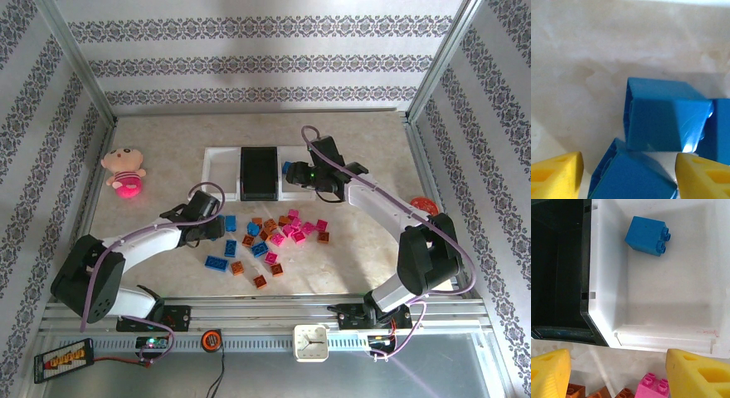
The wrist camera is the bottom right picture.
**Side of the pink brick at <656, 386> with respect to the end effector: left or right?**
right

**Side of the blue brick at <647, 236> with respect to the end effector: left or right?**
right

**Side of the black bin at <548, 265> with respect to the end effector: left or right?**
left

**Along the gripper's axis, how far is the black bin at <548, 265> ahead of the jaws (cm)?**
19.4 centimetres

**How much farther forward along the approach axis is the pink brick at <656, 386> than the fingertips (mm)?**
61 millimetres

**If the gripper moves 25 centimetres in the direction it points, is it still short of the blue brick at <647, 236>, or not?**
no

